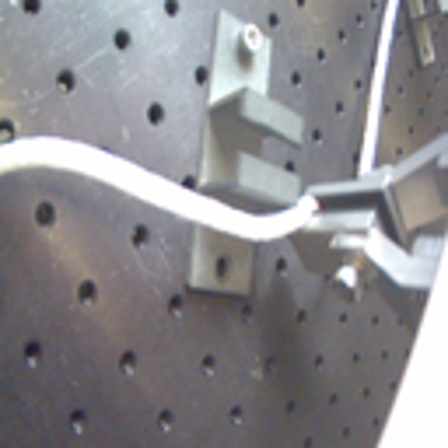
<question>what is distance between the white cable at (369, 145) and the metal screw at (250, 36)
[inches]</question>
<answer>About 3.4 inches</answer>
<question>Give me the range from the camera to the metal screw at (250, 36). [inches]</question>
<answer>About 5.9 inches</answer>
